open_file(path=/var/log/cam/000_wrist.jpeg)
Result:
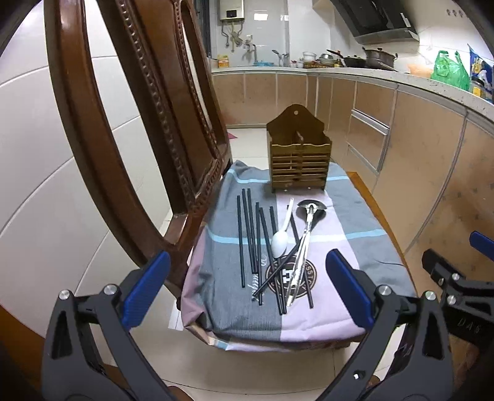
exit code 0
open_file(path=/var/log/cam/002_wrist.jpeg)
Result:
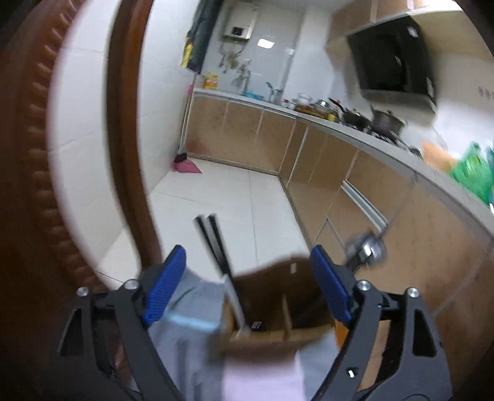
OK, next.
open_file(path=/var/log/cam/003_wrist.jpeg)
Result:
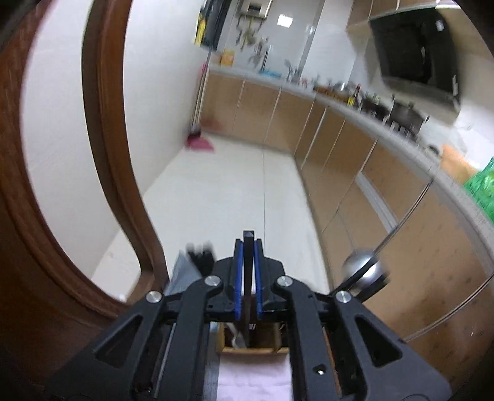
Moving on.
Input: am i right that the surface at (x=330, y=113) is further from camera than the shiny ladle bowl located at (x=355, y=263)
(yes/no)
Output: yes
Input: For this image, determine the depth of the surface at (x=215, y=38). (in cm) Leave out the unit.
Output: 170.0
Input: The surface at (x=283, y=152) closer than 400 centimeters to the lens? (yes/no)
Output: yes
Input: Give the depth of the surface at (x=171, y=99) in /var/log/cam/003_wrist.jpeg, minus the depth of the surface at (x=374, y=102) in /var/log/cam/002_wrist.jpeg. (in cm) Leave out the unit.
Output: -29.1
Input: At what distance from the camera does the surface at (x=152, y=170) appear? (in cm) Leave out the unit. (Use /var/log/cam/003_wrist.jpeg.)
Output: 111.4
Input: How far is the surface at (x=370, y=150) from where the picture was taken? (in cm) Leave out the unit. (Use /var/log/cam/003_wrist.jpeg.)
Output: 79.9
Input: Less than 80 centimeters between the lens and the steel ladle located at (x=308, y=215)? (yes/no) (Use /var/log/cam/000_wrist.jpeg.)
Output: yes
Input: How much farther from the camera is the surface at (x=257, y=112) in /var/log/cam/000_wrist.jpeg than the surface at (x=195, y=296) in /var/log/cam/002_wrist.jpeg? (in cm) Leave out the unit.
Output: 190.2
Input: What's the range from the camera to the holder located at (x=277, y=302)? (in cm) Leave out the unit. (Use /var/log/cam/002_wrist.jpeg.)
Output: 22.1
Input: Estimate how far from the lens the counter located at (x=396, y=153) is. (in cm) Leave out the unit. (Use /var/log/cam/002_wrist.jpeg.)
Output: 57.2
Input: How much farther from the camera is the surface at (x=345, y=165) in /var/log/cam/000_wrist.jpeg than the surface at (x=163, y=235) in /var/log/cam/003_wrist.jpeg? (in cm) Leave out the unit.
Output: 32.4
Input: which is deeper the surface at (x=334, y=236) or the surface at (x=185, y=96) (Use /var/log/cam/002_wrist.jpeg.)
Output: surface at (x=185, y=96)
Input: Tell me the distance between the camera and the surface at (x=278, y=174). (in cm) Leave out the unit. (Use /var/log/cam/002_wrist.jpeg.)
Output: 223.9
